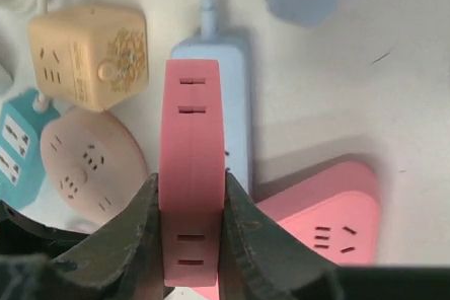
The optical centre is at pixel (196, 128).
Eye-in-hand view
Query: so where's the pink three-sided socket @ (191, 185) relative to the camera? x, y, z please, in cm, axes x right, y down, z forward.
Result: (-0.1, 1.6, 12.1)
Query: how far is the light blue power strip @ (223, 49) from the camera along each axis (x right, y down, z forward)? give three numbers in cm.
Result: (1.5, -4.4, 24.3)
